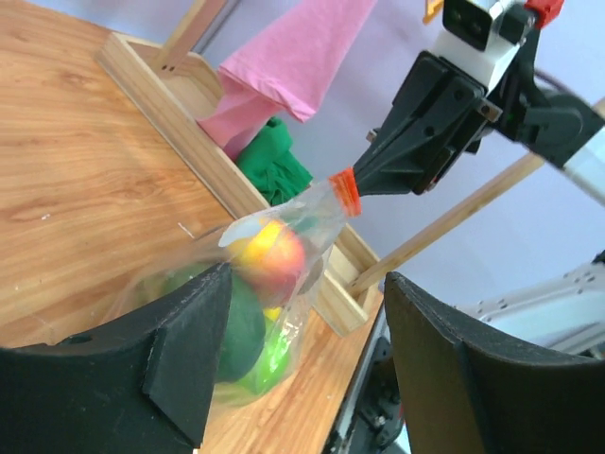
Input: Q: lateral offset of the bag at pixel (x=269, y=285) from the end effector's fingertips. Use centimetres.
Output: left by 3
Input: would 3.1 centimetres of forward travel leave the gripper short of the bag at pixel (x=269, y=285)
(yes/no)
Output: Yes
